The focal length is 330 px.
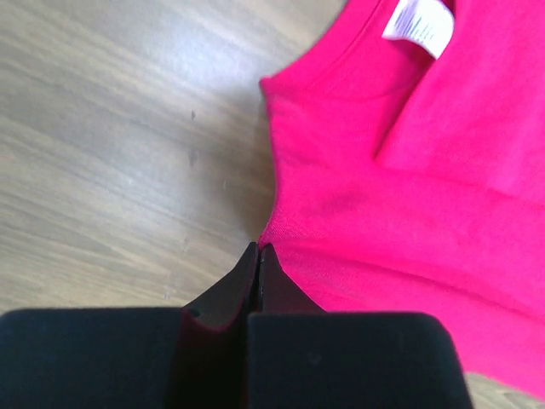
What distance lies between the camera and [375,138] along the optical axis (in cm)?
21.8

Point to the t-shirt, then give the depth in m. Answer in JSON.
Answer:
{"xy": [409, 170], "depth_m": 0.227}

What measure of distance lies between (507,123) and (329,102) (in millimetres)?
125

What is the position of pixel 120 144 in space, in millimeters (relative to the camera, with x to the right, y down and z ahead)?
(-95, -40, 203)

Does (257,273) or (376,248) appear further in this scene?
(376,248)

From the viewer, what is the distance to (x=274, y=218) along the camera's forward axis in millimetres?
220

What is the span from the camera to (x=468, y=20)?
0.203 metres

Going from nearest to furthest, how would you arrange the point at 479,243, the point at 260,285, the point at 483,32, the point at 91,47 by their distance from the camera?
the point at 260,285 < the point at 91,47 < the point at 483,32 < the point at 479,243

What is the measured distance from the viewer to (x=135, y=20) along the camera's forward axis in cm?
18.4

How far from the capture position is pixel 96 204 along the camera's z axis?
0.211m

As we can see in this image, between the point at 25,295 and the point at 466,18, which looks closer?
the point at 466,18

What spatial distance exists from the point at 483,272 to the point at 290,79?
0.676 ft

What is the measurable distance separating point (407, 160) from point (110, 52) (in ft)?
0.636

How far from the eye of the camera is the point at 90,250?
0.220 meters

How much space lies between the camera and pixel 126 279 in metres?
0.229

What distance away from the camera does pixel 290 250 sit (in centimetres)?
22.8

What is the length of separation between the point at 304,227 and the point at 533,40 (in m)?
0.192

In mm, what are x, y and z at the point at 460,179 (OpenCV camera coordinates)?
(130, -21, 232)
